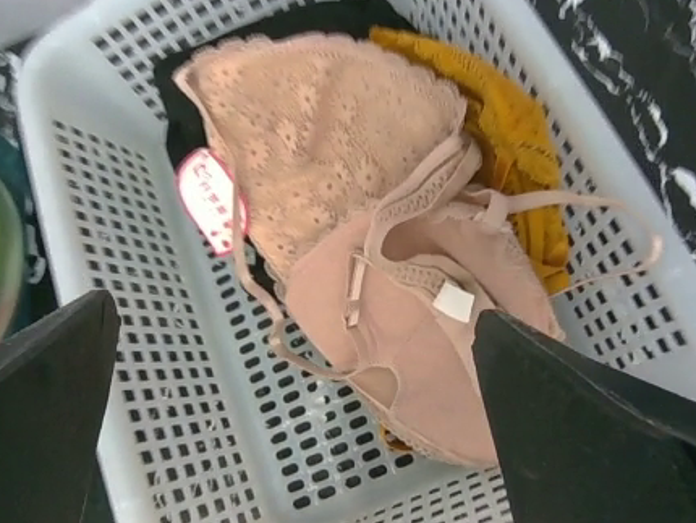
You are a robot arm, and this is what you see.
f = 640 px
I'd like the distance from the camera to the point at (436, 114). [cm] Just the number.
29.3
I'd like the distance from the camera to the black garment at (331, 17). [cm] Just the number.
35.6
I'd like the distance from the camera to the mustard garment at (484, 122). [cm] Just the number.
27.9
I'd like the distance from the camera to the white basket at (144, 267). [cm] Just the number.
36.2
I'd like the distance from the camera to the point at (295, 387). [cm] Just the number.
37.6
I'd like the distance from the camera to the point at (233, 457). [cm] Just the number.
35.8
